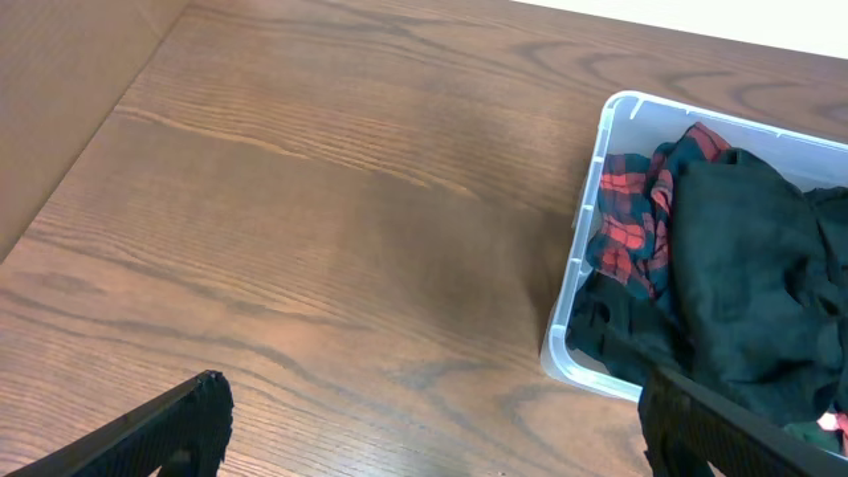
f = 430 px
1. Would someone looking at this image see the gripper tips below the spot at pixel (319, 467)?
no
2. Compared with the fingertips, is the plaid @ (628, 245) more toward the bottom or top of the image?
top
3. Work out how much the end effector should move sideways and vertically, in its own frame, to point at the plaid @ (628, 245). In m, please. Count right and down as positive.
[+0.164, +0.086]
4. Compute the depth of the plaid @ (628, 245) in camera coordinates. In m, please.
0.348
